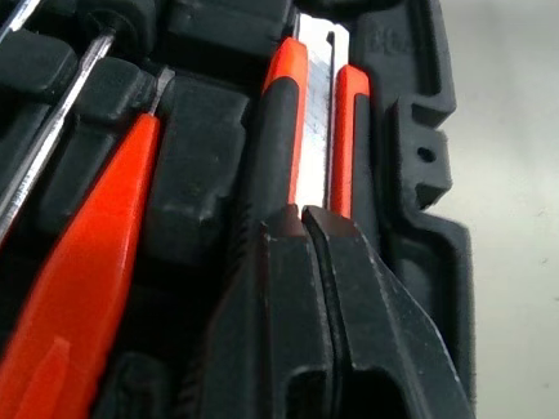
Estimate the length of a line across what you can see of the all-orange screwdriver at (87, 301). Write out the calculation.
True size ≈ 1.7 cm
Edge pixels: (38, 280), (121, 316)
Size in the image = √((121 - 38)² + (316 - 280)²) = 90 px
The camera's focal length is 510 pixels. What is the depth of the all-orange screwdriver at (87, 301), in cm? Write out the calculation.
Distance = focal length × true size / size in the image = 510 × 1.7 / 90 = 9.6 cm
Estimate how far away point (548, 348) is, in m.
0.135
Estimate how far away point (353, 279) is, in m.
0.068
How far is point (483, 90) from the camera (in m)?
0.187
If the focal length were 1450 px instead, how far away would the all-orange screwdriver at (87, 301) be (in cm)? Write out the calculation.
Distance = focal length × true size / size in the image = 1450 × 1.7 / 90 = 27.4 cm
